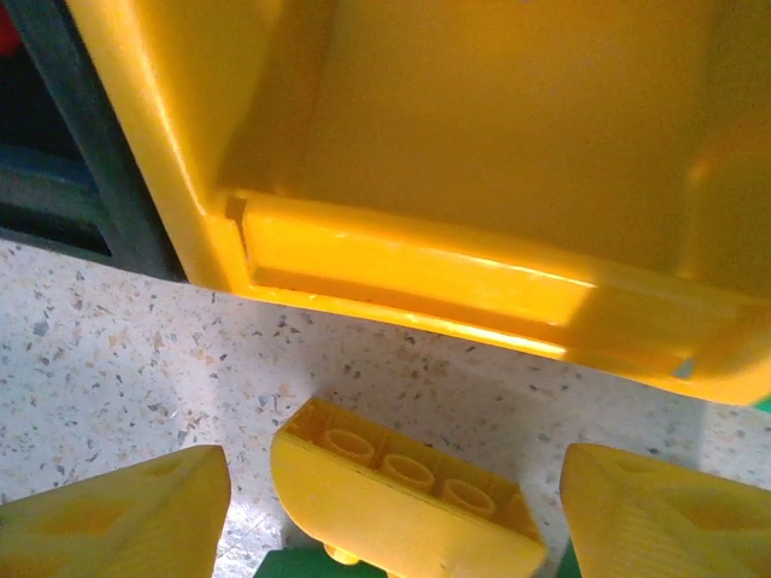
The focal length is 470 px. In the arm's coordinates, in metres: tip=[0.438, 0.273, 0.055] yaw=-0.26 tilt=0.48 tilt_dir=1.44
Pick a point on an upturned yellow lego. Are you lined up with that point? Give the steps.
Upturned yellow lego: pixel (404, 500)
Where the gripper would land: (403, 420)
Gap right in the image ≈ 0.002 m
Gap up in the image ≈ -0.010 m
Image right, in the arm's axes = (cos(yaw), sin(yaw)) = (cos(-0.26), sin(-0.26)) = (0.966, -0.257)
Image up, in the arm's axes = (-sin(yaw), cos(yaw)) = (0.257, 0.966)
Move = gap right × image right + gap up × image up = 0.002 × (0.966, -0.257) + (-0.010) × (0.257, 0.966) = (-0.001, -0.010) m
Goal = tip + move = (0.438, 0.273) + (-0.001, -0.010) = (0.437, 0.263) m
Length of the move = √((-0.001)² + (-0.010)²) = 0.010 m
Lined up (within 0.02 m)? 0.010 < 0.02, so yes
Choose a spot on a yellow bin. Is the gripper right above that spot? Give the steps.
Yellow bin: pixel (482, 145)
Where the gripper would land: (403, 420)
Gap right in the image ≈ 0.023 m
Gap up in the image ≈ 0.074 m
Image right, in the arm's axes = (cos(yaw), sin(yaw)) = (cos(-0.26), sin(-0.26)) = (0.966, -0.257)
Image up, in the arm's axes = (-sin(yaw), cos(yaw)) = (0.257, 0.966)
Move = gap right × image right + gap up × image up = 0.023 × (0.966, -0.257) + 0.074 × (0.257, 0.966) = (0.041, 0.066) m
Goal = tip + move = (0.438, 0.273) + (0.041, 0.066) = (0.479, 0.339) m
Length of the move = √(0.041² + 0.066²) = 0.078 m
Lined up (within 0.02 m)? 0.078 ≥ 0.02, so no
